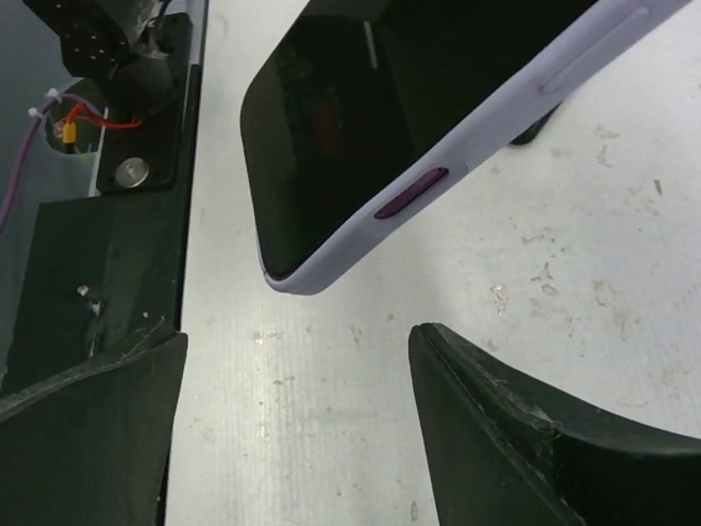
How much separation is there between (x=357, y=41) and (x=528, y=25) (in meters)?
0.05

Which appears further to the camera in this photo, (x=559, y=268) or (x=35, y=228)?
(x=35, y=228)

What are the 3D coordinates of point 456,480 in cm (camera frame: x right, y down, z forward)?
(2.0, 4.2, 10.5)

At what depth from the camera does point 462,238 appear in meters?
0.40

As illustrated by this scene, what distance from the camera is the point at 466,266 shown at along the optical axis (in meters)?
0.39

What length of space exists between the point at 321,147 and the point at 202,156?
347mm

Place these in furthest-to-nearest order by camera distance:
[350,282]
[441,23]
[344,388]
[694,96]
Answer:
[694,96]
[350,282]
[344,388]
[441,23]

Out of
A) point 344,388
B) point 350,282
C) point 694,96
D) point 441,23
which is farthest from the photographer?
point 694,96

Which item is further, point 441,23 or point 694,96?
point 694,96

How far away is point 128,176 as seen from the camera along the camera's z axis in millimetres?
440

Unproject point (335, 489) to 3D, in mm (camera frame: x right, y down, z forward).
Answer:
(-10, 139, 331)

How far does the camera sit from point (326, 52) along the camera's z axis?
13.9 cm

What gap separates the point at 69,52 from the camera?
1.252ft

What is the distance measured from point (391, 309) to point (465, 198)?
4.03 inches

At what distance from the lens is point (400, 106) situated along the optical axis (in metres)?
0.11

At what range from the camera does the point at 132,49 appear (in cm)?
39.1

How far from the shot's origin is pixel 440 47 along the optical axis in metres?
0.11

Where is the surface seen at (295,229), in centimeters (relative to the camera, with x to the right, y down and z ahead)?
(-1.4, -0.8, 13.6)

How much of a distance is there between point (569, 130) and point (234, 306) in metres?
0.28

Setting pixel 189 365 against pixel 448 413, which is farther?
pixel 189 365

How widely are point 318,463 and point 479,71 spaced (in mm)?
292

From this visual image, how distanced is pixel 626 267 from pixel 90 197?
416 millimetres

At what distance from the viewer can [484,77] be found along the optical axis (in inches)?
3.83
